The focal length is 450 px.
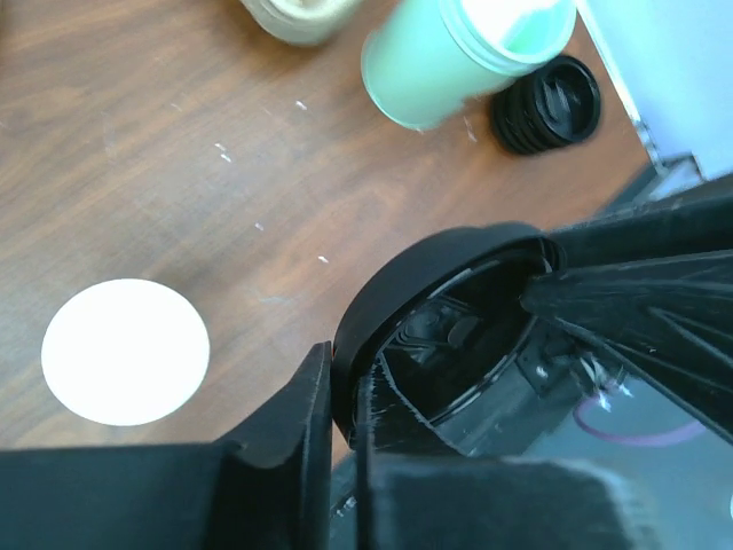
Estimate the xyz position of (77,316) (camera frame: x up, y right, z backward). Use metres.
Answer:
(-0.022, -0.174, -0.260)

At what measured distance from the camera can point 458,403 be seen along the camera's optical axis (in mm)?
171

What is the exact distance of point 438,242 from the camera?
5.09 inches

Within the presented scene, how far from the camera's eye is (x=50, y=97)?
0.33 meters

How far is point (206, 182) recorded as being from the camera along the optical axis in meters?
0.37

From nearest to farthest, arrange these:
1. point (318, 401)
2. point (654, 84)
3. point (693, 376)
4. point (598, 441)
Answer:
point (318, 401), point (693, 376), point (598, 441), point (654, 84)

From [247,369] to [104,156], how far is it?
0.20m

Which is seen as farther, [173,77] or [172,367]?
[173,77]

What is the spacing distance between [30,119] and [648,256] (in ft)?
1.32

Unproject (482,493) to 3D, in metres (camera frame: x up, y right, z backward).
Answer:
(-0.017, 0.008, -0.035)

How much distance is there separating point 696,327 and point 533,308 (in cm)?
4.5

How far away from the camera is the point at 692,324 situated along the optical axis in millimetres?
118

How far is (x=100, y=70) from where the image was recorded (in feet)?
1.12

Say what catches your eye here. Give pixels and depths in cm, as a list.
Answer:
- pale-green cup [447,63]: 33.2 cm

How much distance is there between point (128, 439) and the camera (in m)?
0.35

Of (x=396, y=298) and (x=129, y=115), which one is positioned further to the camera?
(x=129, y=115)

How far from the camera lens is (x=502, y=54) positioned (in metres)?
0.30

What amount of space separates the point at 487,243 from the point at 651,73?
0.62 m
